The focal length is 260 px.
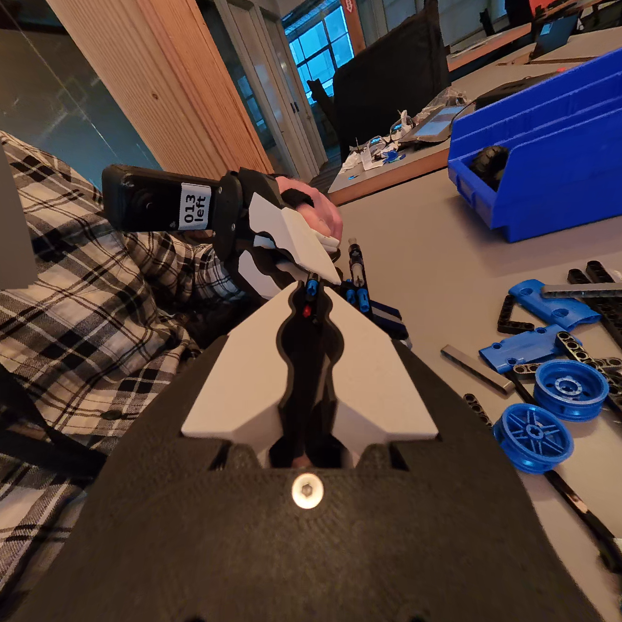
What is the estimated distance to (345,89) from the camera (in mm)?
914

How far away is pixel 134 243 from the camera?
1.062 feet

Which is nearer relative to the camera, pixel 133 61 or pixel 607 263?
pixel 607 263

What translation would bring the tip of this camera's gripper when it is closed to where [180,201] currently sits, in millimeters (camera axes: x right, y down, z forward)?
(-107, -75, 60)

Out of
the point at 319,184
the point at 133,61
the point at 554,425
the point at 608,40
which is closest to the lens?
the point at 554,425

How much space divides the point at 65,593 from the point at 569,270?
1.071 ft

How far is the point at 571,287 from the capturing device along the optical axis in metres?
0.199

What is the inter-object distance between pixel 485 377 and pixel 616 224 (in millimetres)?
217

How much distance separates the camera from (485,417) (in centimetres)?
16.7

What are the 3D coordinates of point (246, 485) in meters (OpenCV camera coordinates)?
(-0.012, 0.033, 0.050)

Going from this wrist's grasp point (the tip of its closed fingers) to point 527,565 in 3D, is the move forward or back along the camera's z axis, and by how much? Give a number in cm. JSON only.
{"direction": "back", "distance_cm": 11.0}

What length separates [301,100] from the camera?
4951mm

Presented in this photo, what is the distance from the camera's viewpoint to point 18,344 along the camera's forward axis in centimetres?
18.5

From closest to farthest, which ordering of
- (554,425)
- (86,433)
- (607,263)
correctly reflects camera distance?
(554,425), (86,433), (607,263)

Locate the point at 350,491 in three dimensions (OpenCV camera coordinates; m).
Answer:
(0.008, 0.034, 0.049)

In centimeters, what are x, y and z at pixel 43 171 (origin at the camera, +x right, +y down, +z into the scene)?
(-26.7, -14.0, 26.1)

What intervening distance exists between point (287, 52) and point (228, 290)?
6.276m

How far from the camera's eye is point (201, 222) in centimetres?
24.0

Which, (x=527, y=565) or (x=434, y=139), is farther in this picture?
(x=434, y=139)

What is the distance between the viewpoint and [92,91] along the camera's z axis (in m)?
2.383

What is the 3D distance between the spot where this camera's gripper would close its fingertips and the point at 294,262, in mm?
21

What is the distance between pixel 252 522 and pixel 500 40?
189.3cm

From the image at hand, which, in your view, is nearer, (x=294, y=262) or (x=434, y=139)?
(x=294, y=262)

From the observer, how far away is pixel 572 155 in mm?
221

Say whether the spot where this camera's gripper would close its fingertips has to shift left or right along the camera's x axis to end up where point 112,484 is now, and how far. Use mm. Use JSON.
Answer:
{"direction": "left", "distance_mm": 41}

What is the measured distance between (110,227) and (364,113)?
0.973 m

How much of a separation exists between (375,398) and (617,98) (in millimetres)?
537
